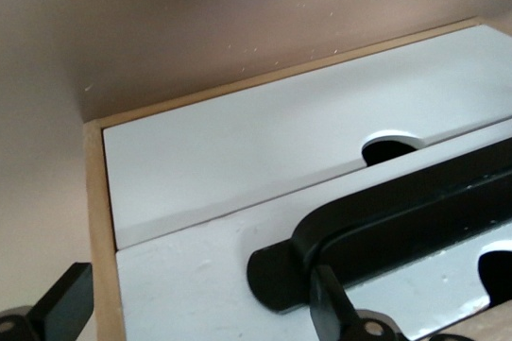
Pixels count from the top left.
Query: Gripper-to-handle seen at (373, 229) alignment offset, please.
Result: Right 3.0 inches, then up 0.8 inches
